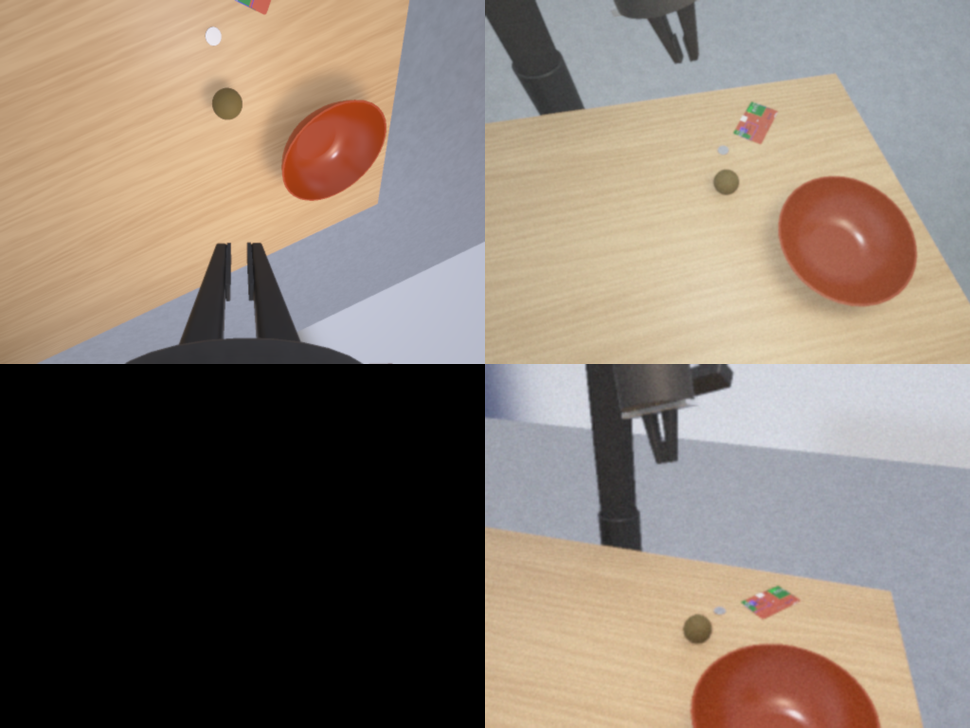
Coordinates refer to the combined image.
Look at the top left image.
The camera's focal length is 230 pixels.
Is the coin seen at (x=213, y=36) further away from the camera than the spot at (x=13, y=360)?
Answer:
No
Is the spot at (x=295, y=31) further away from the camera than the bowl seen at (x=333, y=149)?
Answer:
No
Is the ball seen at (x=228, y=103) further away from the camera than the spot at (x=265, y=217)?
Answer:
No
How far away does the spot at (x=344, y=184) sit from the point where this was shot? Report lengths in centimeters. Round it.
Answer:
43
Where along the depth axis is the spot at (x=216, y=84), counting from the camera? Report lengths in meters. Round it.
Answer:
0.31
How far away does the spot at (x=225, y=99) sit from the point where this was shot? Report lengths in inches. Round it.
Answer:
11
